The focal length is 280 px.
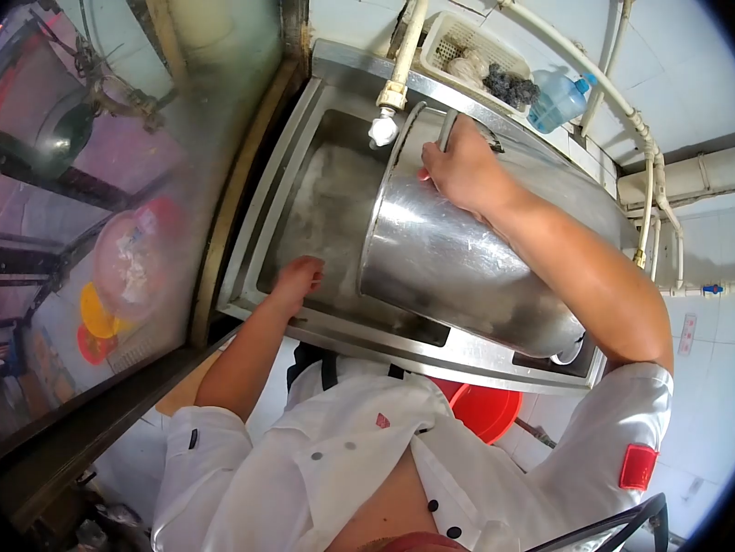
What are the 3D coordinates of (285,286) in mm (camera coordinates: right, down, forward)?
(-147, 19, 491)

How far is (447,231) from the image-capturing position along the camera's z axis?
36.0 cm

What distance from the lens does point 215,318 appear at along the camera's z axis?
23.34 inches

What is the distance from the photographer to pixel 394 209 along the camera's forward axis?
44.5 centimetres

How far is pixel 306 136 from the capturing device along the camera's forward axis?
635 mm

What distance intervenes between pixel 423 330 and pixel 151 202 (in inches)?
41.90

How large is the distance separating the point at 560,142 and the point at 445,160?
2.466 feet

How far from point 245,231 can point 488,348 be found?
714 mm

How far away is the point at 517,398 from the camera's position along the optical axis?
124.7 cm

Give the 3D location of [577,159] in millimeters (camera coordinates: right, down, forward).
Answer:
(704, -373, 683)

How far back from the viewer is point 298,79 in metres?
0.658

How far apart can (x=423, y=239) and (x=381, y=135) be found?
0.512 ft

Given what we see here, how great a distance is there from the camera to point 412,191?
358mm

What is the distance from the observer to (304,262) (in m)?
0.533

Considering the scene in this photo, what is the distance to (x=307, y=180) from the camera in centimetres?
79.3

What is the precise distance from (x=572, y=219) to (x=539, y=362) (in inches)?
33.17

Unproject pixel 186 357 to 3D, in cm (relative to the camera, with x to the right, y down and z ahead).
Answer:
(-36.0, 16.8, 46.4)
